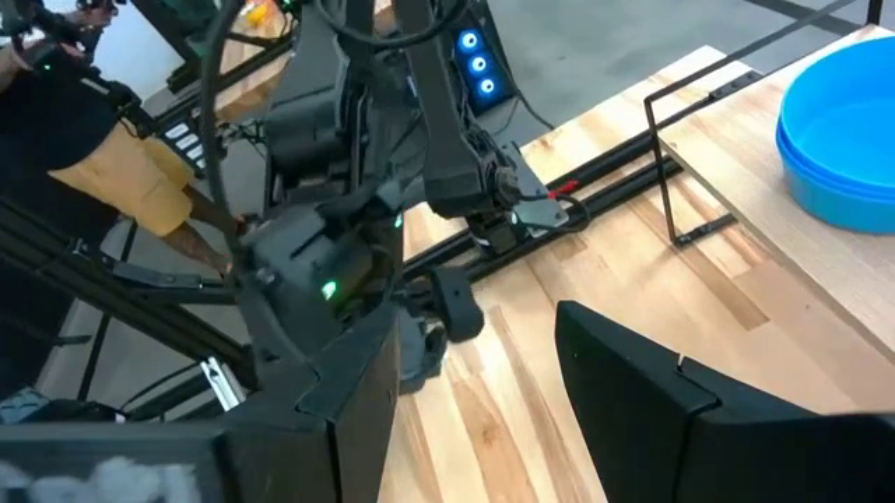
the blue bowl at (x=836, y=106) less than 30 inches from the end effector fingertips
Return a boolean.
=> true
